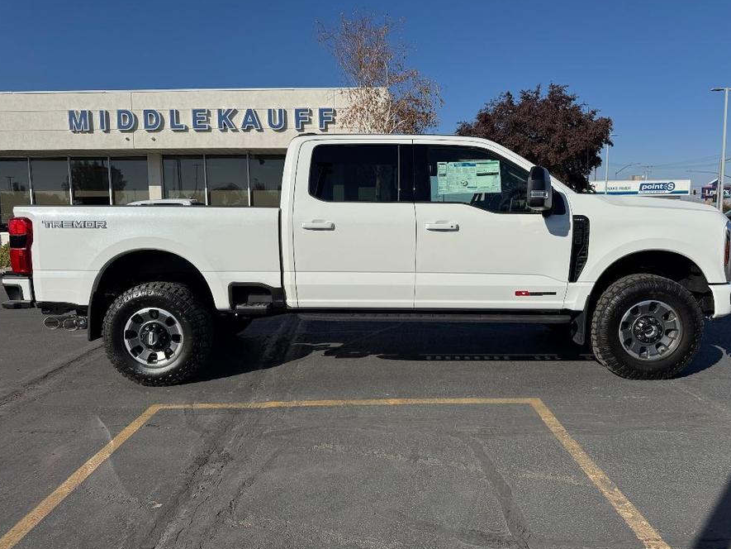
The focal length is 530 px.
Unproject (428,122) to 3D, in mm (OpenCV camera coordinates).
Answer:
(1735, -4183, 14686)

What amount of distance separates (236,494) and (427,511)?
1069 millimetres

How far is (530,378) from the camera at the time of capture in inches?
195

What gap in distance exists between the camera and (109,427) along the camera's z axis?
3.95 meters

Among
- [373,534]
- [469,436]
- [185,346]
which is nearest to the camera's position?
[373,534]

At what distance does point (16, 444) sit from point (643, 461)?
4168 mm

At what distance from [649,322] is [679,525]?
2456mm

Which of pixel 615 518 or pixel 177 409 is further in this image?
pixel 177 409

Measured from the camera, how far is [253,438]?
146 inches

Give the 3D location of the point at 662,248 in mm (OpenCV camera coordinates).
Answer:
(2616, -229, 4660)

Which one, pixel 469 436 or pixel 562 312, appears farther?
pixel 562 312

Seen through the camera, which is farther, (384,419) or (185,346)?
(185,346)

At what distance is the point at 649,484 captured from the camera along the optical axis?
3.05 meters

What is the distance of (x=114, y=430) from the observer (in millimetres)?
3888

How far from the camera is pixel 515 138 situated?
2259 cm

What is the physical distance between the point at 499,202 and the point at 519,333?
2.51m

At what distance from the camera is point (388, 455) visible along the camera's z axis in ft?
11.2

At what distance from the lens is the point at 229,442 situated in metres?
3.65

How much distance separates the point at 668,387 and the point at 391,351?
269 cm

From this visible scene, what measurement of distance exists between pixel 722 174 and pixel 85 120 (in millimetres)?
32450

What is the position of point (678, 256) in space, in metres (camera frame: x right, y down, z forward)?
(2.87, -0.16, 4.85)

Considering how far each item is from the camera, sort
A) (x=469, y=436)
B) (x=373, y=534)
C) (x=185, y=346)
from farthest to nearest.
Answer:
(x=185, y=346) → (x=469, y=436) → (x=373, y=534)

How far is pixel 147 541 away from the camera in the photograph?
2573 mm
